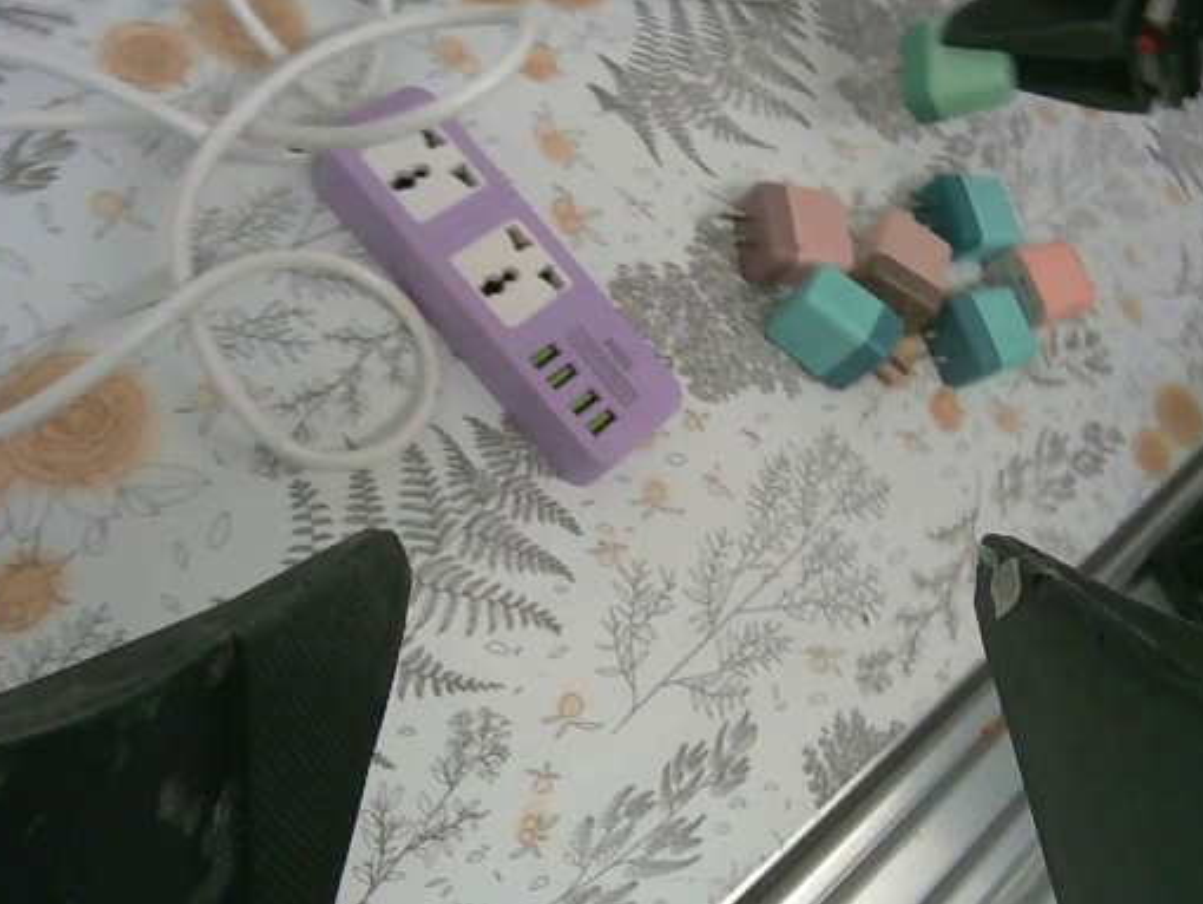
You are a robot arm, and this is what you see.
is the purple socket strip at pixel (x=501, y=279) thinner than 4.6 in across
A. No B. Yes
B. Yes
